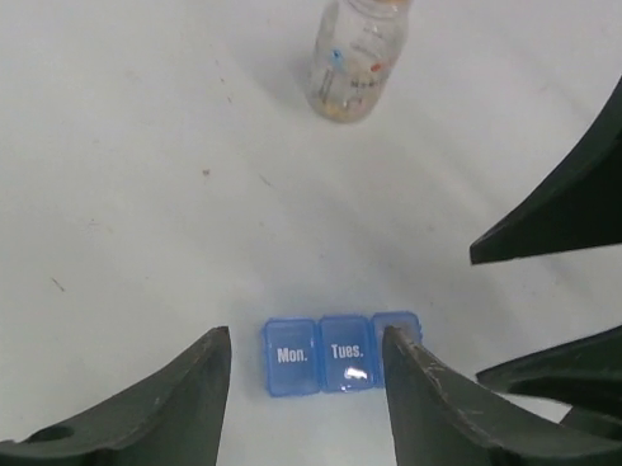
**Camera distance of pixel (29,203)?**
That's 275 mm.

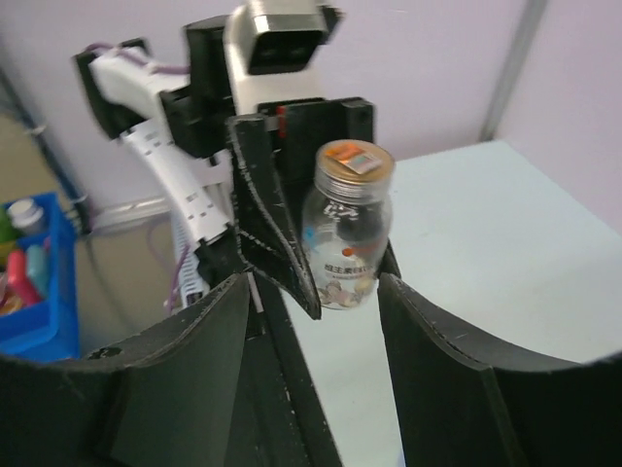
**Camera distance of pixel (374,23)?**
That's 754 mm.

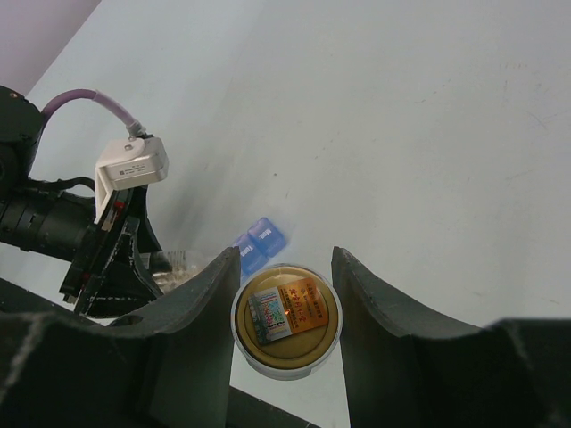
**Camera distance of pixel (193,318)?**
That's 77 mm.

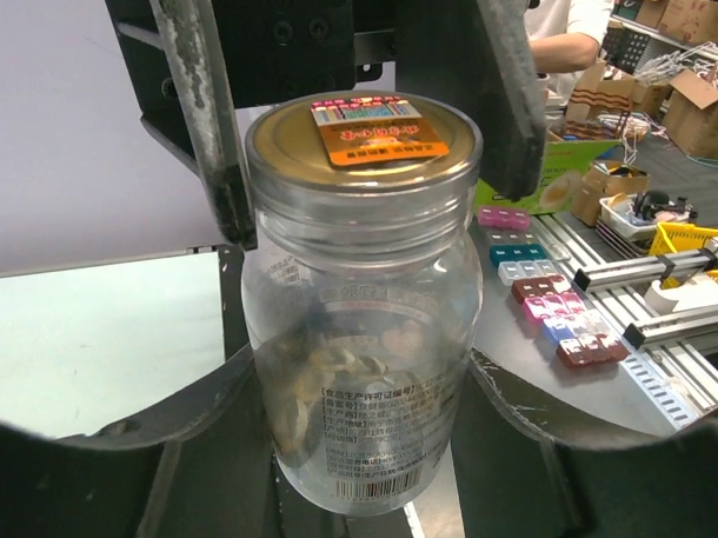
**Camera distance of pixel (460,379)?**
That's 109 mm.

